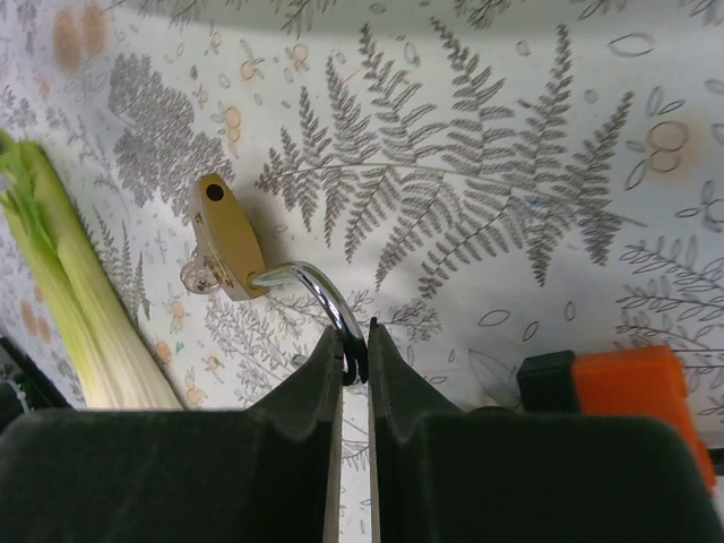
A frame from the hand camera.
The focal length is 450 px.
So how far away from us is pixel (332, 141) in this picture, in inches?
Roughly 7.3 in.
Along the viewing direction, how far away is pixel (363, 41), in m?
I'd estimate 0.167 m.
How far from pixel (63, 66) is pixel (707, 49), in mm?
roughly 365 mm
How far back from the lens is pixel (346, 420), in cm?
The camera is 21.5 cm from pixel (346, 420).
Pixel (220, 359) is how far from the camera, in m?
Approximately 0.269 m.
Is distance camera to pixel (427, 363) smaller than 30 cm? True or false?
true
